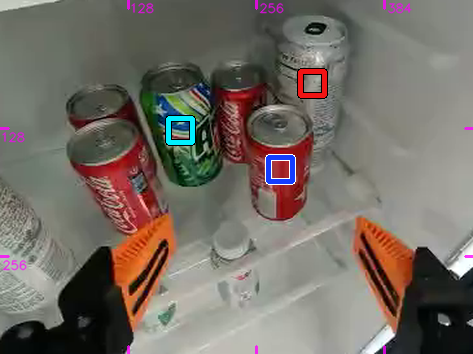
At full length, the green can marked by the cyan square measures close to 0.120 m.
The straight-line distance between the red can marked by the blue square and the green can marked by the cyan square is 0.095 m.
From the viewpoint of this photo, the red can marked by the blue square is 0.255 m away.
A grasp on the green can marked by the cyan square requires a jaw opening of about 0.056 m.
